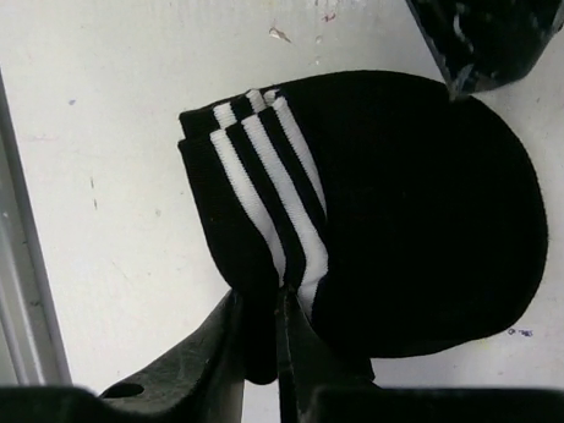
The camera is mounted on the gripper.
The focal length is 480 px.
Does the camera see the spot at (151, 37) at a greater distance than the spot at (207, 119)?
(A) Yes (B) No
(A)
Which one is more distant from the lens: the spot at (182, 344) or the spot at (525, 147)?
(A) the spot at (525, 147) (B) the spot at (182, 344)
(A)
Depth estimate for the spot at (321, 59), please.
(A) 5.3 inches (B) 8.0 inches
(A)
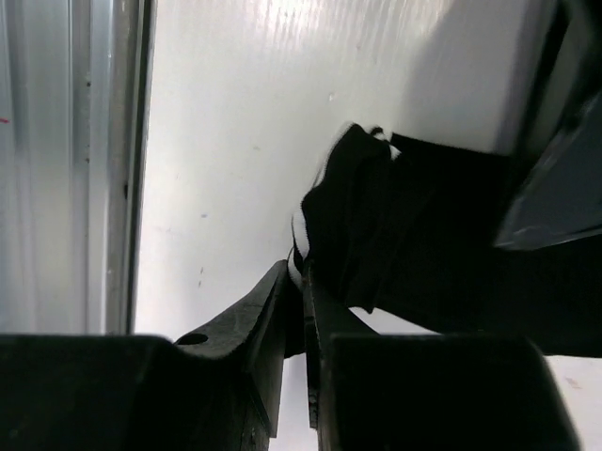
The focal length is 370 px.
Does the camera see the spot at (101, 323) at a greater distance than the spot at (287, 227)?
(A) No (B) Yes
(B)
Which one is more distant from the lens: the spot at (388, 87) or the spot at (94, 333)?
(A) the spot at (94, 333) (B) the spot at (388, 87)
(A)
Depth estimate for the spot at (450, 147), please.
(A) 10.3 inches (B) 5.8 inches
(B)
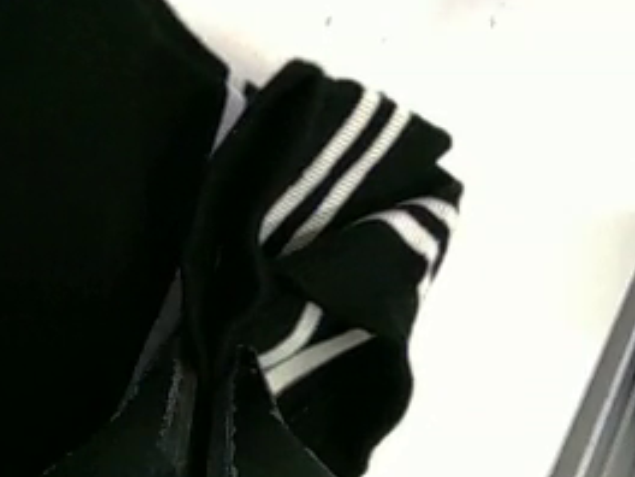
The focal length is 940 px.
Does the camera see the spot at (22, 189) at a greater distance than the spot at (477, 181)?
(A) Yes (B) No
(B)
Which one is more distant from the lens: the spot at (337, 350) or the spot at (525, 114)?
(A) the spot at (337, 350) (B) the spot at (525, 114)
(B)
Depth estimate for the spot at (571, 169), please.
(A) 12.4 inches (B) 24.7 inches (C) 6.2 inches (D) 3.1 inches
(A)
